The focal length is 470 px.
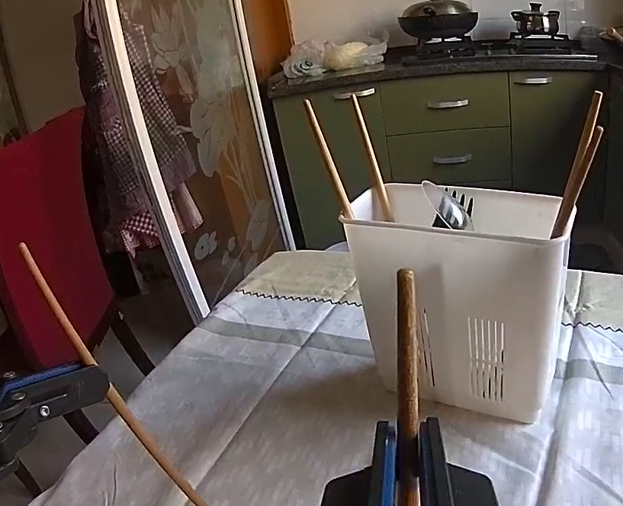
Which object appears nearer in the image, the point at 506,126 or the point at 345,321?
the point at 345,321

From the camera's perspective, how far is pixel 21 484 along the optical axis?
4.263 ft

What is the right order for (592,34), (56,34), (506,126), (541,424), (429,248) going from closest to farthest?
(429,248) → (541,424) → (506,126) → (592,34) → (56,34)

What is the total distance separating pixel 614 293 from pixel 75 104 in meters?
2.807

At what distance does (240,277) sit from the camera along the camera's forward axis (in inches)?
54.34

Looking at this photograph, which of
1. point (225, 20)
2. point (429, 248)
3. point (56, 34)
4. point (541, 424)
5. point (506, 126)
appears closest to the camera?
point (429, 248)

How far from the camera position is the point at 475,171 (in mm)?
1722

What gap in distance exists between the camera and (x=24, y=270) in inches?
36.14

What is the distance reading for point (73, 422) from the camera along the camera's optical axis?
105.4cm

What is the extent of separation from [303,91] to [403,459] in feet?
5.594

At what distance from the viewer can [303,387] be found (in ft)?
1.307

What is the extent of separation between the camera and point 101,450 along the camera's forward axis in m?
0.383

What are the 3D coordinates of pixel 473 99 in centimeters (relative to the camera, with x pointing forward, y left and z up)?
(158.0, -56.3, 57.6)

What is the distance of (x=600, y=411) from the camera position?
0.286 metres

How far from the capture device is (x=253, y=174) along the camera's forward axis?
1.589 metres

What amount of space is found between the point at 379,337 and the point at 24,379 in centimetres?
24.3

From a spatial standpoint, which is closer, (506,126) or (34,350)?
(34,350)

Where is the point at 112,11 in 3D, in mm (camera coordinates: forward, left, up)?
(779, 407, 480)

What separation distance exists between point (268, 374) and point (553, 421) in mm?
253

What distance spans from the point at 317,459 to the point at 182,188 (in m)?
0.947

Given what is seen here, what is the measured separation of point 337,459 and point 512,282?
18.2cm

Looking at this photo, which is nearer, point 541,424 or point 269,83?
point 541,424

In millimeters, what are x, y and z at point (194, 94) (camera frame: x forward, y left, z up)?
(1180, 322, 423)
